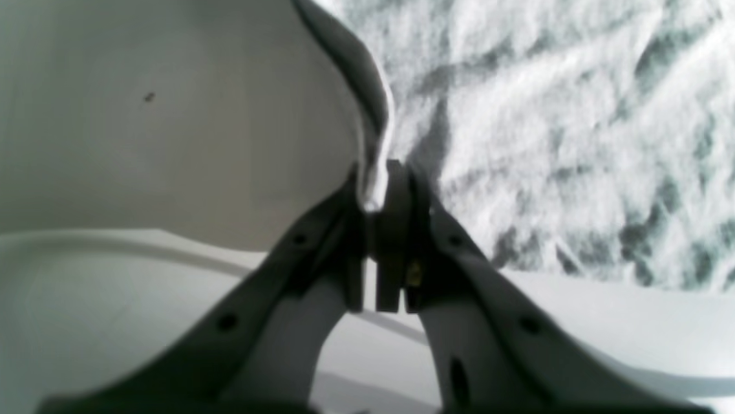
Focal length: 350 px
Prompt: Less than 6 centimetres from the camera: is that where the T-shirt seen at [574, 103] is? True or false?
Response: false

